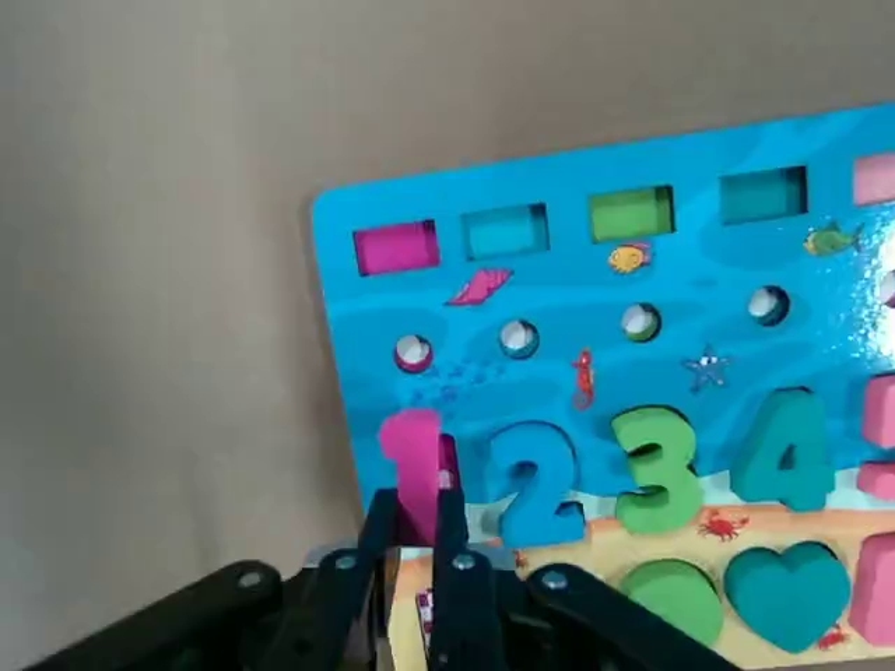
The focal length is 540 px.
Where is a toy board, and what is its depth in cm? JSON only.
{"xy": [629, 343], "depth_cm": 16.5}
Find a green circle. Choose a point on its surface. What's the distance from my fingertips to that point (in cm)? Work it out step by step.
Where the fingertips would meet: at (421, 519), depth ≈ 15.6 cm
Green circle: at (669, 587), depth ≈ 17.3 cm
Forward = object depth − fingertip depth = 17.3 − 15.6 = 1.7 cm
Right of the fingertips ≈ 7.9 cm
Down from the fingertips ≈ 2.8 cm
Total distance = √(forward² + right² + down²) = √(1.7² + 7.9² + 2.8²) = 8.6 cm
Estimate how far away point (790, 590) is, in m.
0.17
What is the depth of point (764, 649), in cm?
18.1
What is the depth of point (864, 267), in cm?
16.0
